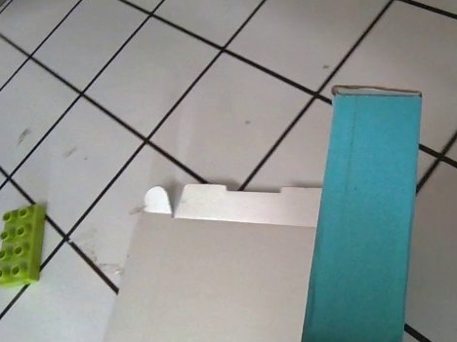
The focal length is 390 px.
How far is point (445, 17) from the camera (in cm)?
27.3
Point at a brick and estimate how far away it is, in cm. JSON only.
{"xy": [20, 245], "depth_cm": 29.7}
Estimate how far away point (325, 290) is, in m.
0.104
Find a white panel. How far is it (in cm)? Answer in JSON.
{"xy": [212, 312], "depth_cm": 25.0}
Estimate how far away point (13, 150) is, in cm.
35.5
